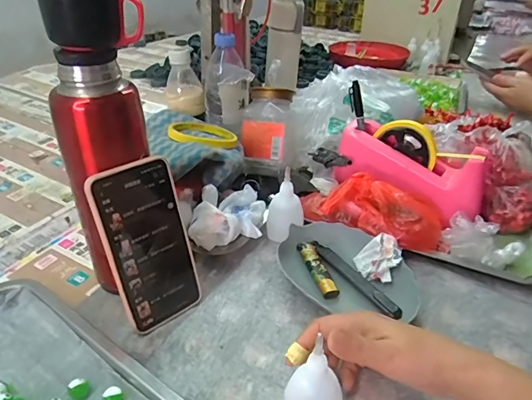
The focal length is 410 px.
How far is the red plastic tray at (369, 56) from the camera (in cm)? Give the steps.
Opposite edges: (329, 52), (409, 56)
Physical size across the view ≈ 24.7 cm
Size in the image = √((409 − 329)² + (56 − 52)²) = 80 px
Depth = focal length × physical size / size in the image = 410 × 24.7 / 80 = 126.6 cm
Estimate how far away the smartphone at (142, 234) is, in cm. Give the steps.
Opposite edges: (119, 166), (170, 320)
Physical size across the view ≈ 15.5 cm
Size in the image = √((170 − 119)² + (320 − 166)²) = 162 px
Depth = focal length × physical size / size in the image = 410 × 15.5 / 162 = 39.2 cm
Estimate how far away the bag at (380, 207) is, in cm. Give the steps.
Opposite edges: (301, 198), (441, 239)
Physical size across the view ≈ 18.1 cm
Size in the image = √((441 − 301)² + (239 − 198)²) = 146 px
Depth = focal length × physical size / size in the image = 410 × 18.1 / 146 = 50.8 cm
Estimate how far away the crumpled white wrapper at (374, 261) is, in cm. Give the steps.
Opposite edges: (361, 274), (396, 240)
Physical size across the view ≈ 5.5 cm
Size in the image = √((396 − 361)² + (274 − 240)²) = 49 px
Depth = focal length × physical size / size in the image = 410 × 5.5 / 49 = 46.0 cm
